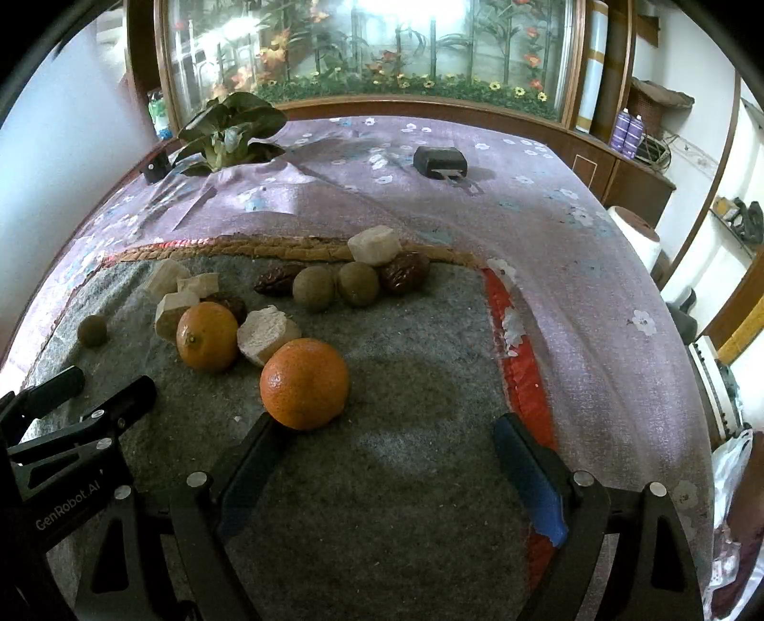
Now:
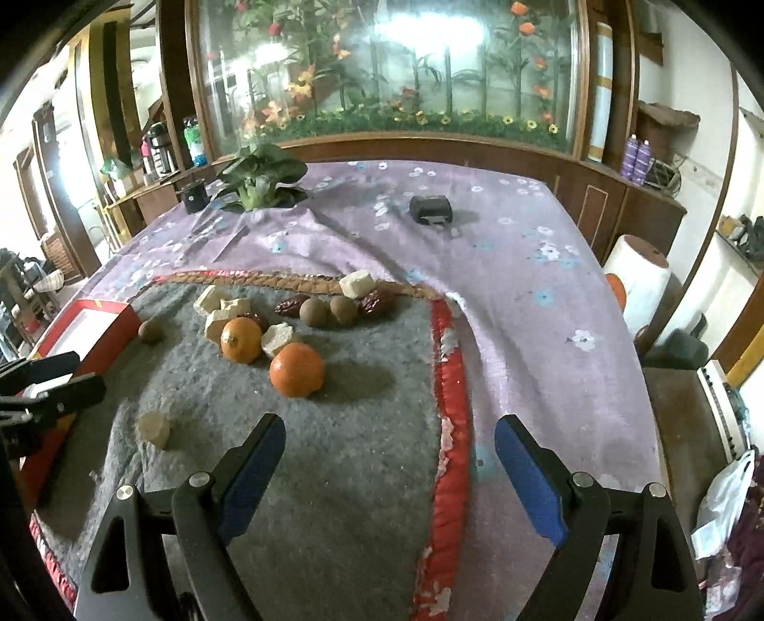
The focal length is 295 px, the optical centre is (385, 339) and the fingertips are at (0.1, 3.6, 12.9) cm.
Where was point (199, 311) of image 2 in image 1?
[150, 296]
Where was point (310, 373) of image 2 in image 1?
[329, 388]
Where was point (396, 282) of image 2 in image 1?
[423, 244]
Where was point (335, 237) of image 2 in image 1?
[329, 189]
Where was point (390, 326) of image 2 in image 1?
[426, 304]
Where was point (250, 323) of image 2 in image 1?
[219, 310]
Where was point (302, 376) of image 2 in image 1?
[318, 396]
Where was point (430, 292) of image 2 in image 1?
[473, 257]
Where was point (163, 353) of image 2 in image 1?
[107, 360]
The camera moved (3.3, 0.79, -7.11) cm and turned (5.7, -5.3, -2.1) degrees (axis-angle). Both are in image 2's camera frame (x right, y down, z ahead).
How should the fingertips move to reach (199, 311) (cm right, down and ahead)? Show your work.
Same point in image 1: (150, 296)
Lens distortion: too large to triangulate
Depth by eye ≈ 23.0 cm
Right of the camera ≈ -16.9 cm
Down from the camera ≈ -2.6 cm
Offset = (right, down, depth) - fingertips = (-16.9, -2.6, 23.0) - (0.1, 3.6, 12.9) = (-17.0, -6.2, 10.1) cm
Between the fingers? no
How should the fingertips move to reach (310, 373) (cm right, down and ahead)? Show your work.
Same point in image 1: (329, 388)
Lens distortion: small
Without the rotation = (329, 388) rotated by (-5.7, 5.3, 2.1) degrees = (354, 416)
Parallax in x = 354 - 310 = 44 px
Pixels from centre = 354 - 385 = -31 px
Depth = (focal length * move right - pixels from centre * move ahead) / parallax = (295 * 3.3 - (-31) * (-7.11)) / 44 = (973.5 - 220.41) / 44 = 753.09 / 44 = 17.1 cm
Right of the camera = (x - centre x) * depth / focal length = (310 - 385) * 17.1 / 295 = -4.3 cm
Down from the camera = (y - centre y) * depth / focal length = (373 - 339) * 17.1 / 295 = 2.0 cm
Offset = (right, down, depth) - fingertips = (-4.3, 2.0, 17.1) - (0.1, 3.6, 12.9) = (-4.4, -1.6, 4.2) cm
Between the fingers? no
